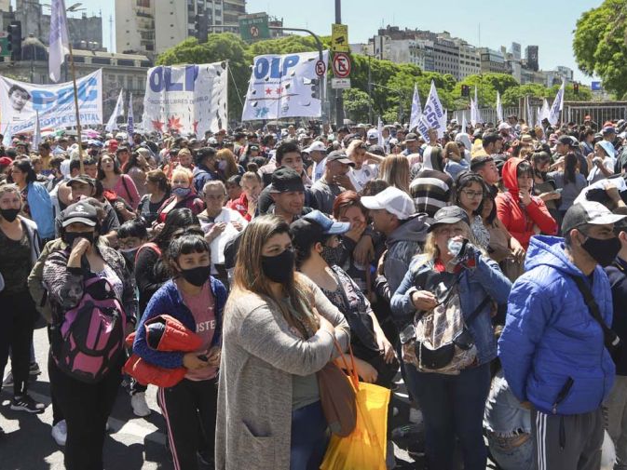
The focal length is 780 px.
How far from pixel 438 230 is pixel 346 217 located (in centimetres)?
112

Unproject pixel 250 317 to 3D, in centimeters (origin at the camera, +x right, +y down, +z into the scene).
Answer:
(-25, 33, 312)

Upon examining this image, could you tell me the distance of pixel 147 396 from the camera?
658cm

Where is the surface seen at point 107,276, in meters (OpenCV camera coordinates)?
(-1.22, 0.25, 4.59)

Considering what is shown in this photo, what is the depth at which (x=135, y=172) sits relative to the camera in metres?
10.4

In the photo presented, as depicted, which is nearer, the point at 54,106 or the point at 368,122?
the point at 54,106

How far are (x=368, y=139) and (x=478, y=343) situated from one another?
16152mm

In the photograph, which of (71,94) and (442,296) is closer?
(442,296)

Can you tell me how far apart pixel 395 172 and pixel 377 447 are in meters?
3.45

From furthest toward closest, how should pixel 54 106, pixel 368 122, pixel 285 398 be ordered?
pixel 368 122, pixel 54 106, pixel 285 398

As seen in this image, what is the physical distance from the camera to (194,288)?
4.21 meters

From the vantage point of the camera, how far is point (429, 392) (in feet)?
13.8

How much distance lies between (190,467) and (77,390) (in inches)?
30.1

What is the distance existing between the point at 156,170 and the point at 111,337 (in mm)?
3706

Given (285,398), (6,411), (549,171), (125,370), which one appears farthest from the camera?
(549,171)

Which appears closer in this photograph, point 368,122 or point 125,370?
point 125,370

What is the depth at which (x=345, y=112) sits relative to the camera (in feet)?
244

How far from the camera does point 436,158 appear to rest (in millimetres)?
8881

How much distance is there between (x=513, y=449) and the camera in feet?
15.3

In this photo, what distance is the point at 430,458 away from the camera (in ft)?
14.2

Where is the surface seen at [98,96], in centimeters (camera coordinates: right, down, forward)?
(-473, -305, 1700)

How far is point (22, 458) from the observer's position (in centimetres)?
531

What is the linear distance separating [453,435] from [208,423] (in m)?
1.39
